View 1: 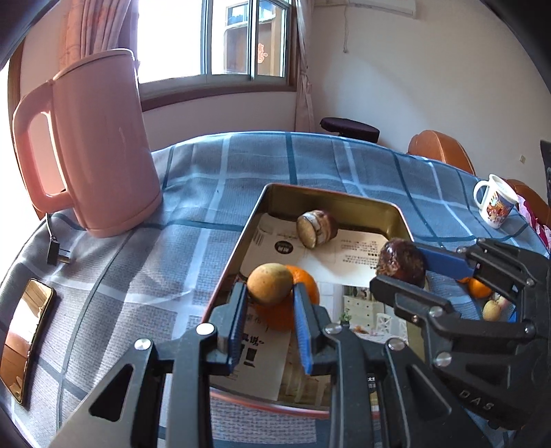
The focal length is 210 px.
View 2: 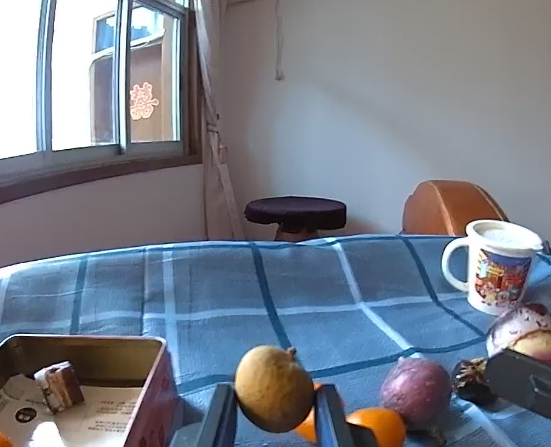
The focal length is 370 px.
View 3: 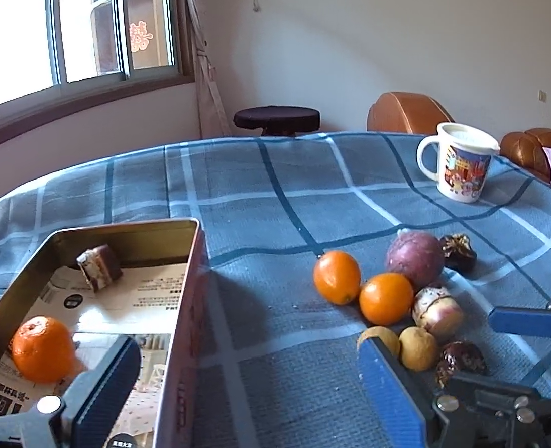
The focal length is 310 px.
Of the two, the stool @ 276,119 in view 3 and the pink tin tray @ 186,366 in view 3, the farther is the stool.
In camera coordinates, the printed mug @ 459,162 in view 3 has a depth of 36.8 cm.
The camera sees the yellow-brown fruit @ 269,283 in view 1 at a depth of 11.1 cm.
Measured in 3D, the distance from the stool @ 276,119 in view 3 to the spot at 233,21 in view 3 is 106.5 cm.
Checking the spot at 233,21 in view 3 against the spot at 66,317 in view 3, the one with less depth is the spot at 66,317 in view 3.
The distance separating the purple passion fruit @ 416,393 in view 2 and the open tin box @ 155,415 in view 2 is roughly 16.0 cm.
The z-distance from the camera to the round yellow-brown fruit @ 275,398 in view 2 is 10.1 cm.
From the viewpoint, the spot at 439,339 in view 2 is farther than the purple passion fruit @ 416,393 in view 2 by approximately 13.8 cm.
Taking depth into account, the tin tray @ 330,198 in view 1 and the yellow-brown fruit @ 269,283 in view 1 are 14.0 cm apart.
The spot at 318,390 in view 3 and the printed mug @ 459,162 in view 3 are 36.4 cm apart.
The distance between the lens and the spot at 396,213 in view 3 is 35.1 cm.
